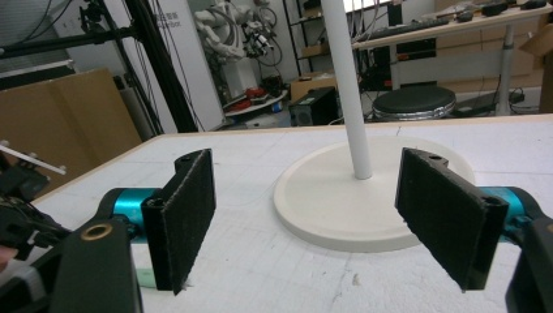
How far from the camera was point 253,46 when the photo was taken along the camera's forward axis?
9.830 ft

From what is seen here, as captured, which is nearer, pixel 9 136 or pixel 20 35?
pixel 9 136

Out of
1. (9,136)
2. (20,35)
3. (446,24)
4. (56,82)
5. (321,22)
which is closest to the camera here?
(446,24)

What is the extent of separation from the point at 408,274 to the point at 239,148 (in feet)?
1.243

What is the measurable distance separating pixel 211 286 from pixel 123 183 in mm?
367

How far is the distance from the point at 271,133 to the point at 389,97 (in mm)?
898

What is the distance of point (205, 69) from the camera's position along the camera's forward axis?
260.7 cm

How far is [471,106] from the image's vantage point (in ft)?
6.142

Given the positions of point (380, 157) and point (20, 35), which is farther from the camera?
point (20, 35)

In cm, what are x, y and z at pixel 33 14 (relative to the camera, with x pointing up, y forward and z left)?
(111.3, 223.0, 192.4)

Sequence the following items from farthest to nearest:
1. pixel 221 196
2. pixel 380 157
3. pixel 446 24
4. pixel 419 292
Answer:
pixel 446 24
pixel 221 196
pixel 380 157
pixel 419 292

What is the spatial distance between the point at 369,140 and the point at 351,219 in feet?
0.551

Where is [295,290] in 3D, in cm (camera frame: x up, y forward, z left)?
(-10.3, 21.7, -1.4)

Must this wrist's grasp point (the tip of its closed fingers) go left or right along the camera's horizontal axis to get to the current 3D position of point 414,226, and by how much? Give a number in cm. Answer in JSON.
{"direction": "right", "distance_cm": 3.8}

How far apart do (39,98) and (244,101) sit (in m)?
1.789

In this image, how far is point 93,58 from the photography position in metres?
2.208

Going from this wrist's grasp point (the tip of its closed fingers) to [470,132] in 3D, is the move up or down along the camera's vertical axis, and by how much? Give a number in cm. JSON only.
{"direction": "up", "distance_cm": 3.7}

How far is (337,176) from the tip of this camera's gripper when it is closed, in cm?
22.6

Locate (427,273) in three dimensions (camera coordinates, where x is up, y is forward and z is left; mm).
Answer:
(-84, 201, -107)

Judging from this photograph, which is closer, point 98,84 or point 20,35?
point 98,84

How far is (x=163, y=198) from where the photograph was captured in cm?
7.0

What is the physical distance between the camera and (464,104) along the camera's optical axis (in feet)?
6.295

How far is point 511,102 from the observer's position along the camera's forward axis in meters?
1.898

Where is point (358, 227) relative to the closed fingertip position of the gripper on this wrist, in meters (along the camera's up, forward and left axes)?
(-0.055, 0.131, -0.061)

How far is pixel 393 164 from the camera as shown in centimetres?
31.9

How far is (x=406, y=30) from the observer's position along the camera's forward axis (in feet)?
4.738

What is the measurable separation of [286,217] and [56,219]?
1.319 ft
